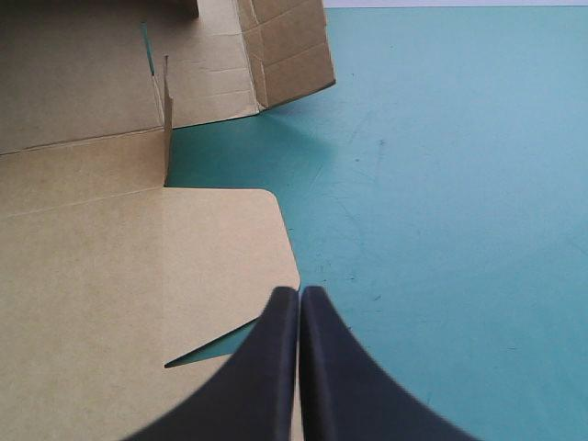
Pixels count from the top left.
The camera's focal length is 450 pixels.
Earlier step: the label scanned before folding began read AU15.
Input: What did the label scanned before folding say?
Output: AU15
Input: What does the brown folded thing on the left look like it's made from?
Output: It seems to be made of corrugated cardboard.
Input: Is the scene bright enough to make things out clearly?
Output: Yes, it's evenly and clearly lit.
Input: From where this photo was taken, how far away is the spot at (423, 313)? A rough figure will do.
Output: 30 centimeters
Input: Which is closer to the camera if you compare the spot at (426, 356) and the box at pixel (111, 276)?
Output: The spot at (426, 356)
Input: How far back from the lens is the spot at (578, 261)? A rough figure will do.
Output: 33 centimeters
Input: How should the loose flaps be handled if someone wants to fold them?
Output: Gently, bending along the creases.
